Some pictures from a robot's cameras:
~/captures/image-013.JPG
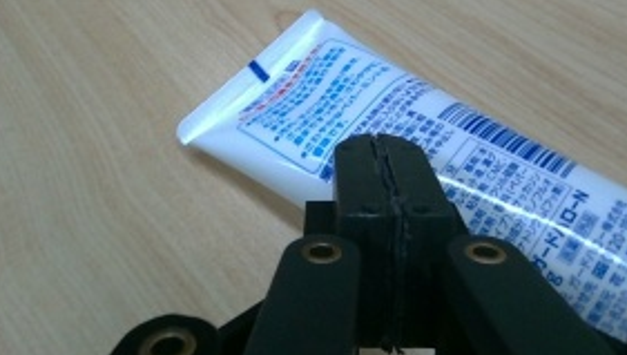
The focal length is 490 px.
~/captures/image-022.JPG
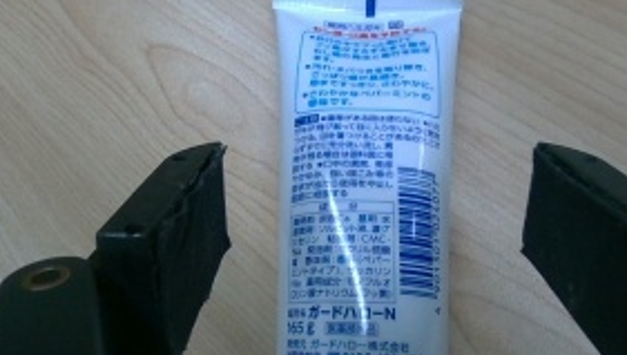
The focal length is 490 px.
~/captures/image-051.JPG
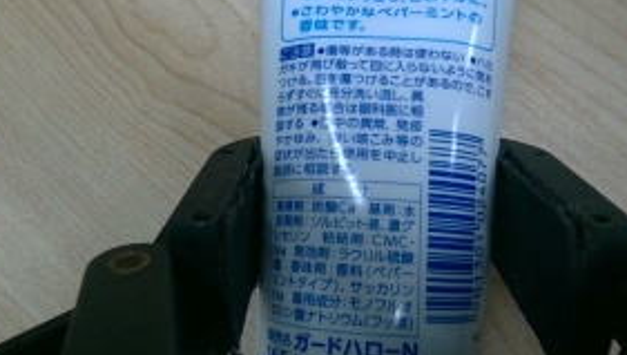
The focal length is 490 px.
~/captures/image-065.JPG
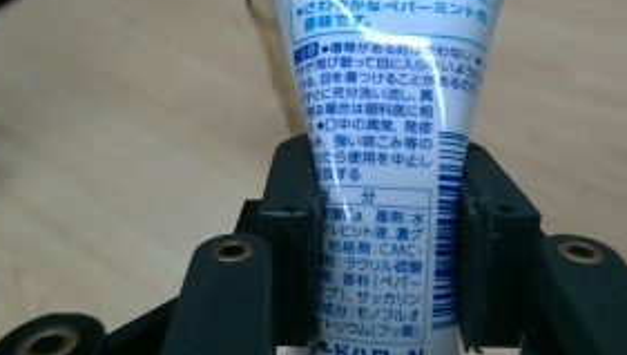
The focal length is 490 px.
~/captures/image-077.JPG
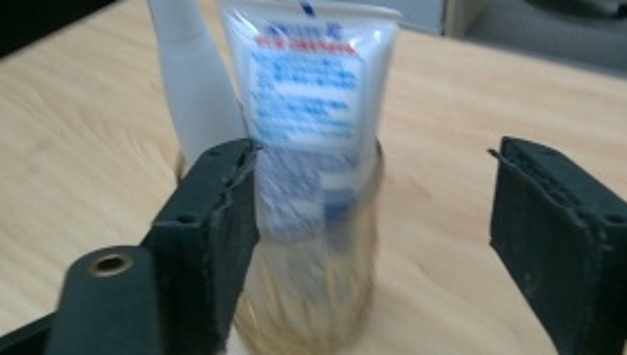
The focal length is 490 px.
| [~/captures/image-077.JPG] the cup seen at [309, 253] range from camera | 17.6 centimetres |
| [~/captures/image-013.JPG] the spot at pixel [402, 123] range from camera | 11.3 centimetres |
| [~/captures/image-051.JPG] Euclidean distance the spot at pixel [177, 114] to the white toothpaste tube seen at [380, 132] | 5.6 centimetres |
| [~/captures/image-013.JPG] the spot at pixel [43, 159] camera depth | 15.5 centimetres |
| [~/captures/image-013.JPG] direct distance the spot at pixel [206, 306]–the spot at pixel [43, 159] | 7.4 centimetres |
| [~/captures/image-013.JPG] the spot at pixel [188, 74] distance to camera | 16.4 centimetres |
